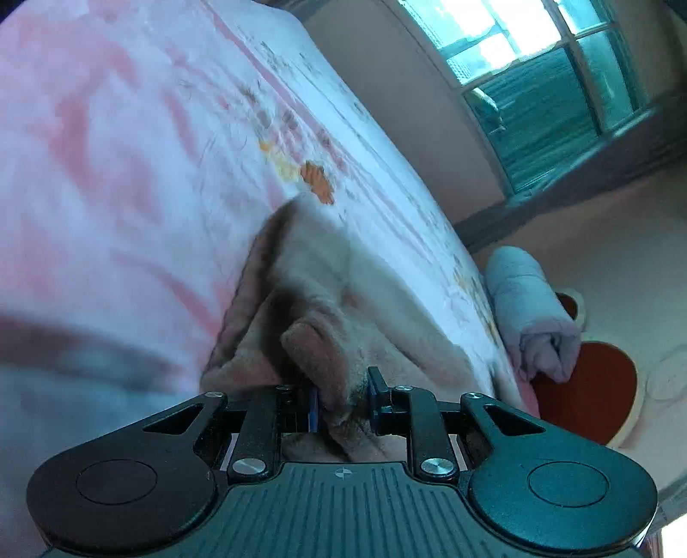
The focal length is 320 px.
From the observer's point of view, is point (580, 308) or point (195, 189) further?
point (580, 308)

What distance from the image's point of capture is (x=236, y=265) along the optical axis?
16.3 centimetres

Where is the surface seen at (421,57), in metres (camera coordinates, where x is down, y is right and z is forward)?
(-1.217, 0.402, 1.254)

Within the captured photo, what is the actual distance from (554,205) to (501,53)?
3.274ft

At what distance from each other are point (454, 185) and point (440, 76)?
0.662 meters

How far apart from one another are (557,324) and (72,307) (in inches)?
52.42

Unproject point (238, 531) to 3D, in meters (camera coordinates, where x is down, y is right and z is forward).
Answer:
(0.040, -0.018, 0.042)

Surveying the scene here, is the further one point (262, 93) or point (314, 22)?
point (314, 22)

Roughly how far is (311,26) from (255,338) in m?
1.698

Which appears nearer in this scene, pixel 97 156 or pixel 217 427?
pixel 217 427

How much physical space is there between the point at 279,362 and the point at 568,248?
2.307 meters

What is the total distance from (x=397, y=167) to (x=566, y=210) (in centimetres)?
164.3

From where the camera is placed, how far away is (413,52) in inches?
48.76

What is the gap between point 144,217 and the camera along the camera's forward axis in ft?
0.389

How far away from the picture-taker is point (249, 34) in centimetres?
36.0

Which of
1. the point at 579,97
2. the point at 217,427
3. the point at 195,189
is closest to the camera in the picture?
the point at 217,427

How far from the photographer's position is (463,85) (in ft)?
4.554

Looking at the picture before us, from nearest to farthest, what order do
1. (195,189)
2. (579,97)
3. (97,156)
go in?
(97,156)
(195,189)
(579,97)

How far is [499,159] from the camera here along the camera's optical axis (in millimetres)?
1609

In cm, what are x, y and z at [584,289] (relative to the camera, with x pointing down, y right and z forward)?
(-4.4, 145.0, 151.2)

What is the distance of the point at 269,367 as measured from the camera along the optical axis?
0.123 m

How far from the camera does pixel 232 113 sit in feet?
0.760

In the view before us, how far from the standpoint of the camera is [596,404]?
3.481 ft
